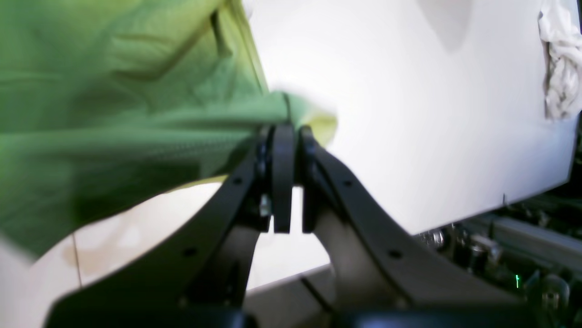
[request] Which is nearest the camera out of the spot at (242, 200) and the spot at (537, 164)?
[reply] the spot at (242, 200)
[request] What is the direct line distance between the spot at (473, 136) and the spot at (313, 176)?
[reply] ~0.489 m
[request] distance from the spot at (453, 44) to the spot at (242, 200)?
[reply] ~0.425 m
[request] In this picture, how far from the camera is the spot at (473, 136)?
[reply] ~0.451 m
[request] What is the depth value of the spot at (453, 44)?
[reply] ~0.362 m
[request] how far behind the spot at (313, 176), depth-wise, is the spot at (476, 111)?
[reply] ~0.348 m
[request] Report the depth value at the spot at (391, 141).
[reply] ~0.339 m
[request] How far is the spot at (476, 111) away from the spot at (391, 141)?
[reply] ~0.222 m
